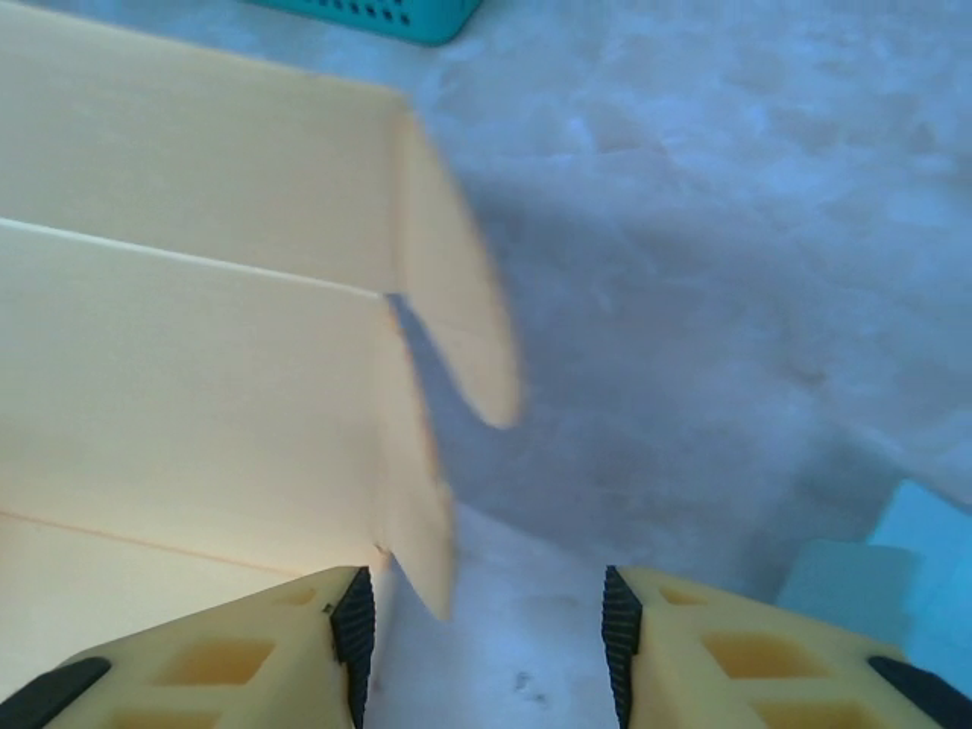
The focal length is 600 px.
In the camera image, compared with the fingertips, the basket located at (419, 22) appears higher.
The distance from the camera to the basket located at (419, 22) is 31.0 centimetres.
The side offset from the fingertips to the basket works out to 3.4 centimetres left.
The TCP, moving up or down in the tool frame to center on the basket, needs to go 10.2 centimetres up.
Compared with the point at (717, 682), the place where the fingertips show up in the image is higher.
